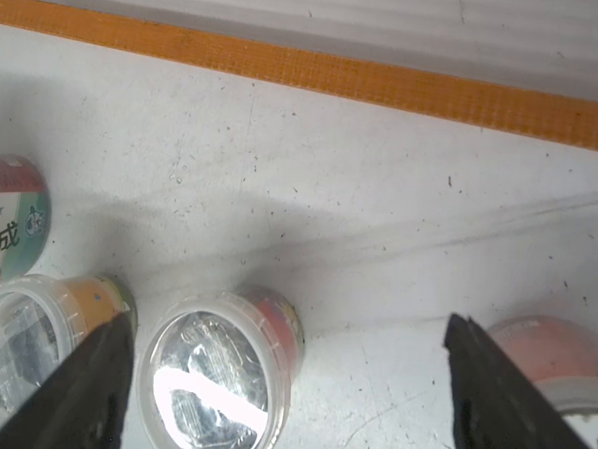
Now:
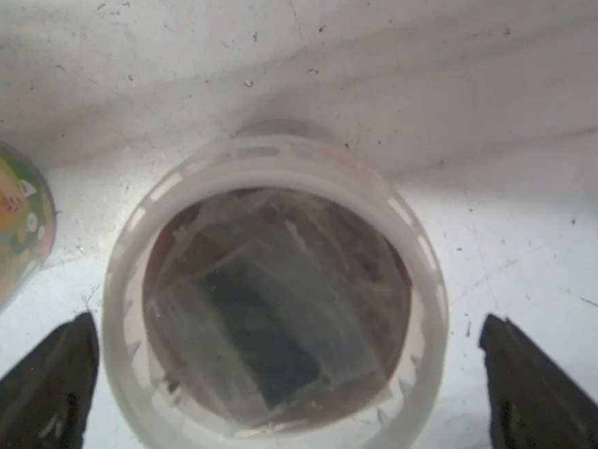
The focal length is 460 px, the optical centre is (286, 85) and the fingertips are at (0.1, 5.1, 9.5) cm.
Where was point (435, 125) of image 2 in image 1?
[344, 301]
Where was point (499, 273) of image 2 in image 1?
[387, 413]
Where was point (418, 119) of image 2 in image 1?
[334, 296]
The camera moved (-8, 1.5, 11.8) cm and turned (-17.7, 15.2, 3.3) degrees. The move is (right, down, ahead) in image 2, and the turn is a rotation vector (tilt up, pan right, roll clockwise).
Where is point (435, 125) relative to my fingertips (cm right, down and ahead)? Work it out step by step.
Match in image 1: (344, 301)
Lens distortion: small
Corrected for the turn = (344, 301) rotated by (17.7, -15.2, -3.3) degrees = (228, 145)
Disparity in x = 228 - 435 = -207 px
Pixels from centre = 228 - 286 = -58 px
Depth = (focal length · move right - pixels from centre · move ahead) / disparity = (460 · (-8) - (-58) · 11.8) / (-207) = (-3680 - (-684.4)) / (-207) = -2995.6 / (-207) = 14.5 cm
Right of the camera = (x - centre x) · depth / focal length = (435 - 286) · 14.5 / 460 = 4.7 cm
Down from the camera = (y - centre y) · depth / focal length = (125 - 85) · 14.5 / 460 = 1.3 cm
Offset = (right, down, depth) - fingertips = (4.7, 1.3, 14.5) - (0.1, 5.1, 9.5) = (4.6, -3.8, 5.0) cm
Would the fingertips close on that exact spot? no
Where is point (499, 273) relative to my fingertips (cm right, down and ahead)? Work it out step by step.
Match in image 1: (387, 413)
Lens distortion: small
Corrected for the turn = (387, 413) rotated by (17.7, -15.2, -3.3) degrees = (269, 226)
Disparity in x = 269 - 499 = -230 px
Pixels from centre = 269 - 286 = -17 px
Depth = (focal length · move right - pixels from centre · move ahead) / disparity = (460 · (-8) - (-17) · 11.8) / (-230) = (-3680 - (-200.6)) / (-230) = -3479.4 / (-230) = 15.1 cm
Right of the camera ≈ 7.0 cm
Down from the camera ≈ 5.7 cm
Offset = (right, down, depth) - fingertips = (7.0, 5.7, 15.1) - (0.1, 5.1, 9.5) = (6.9, 0.6, 5.6) cm
Would the fingertips close on that exact spot? no
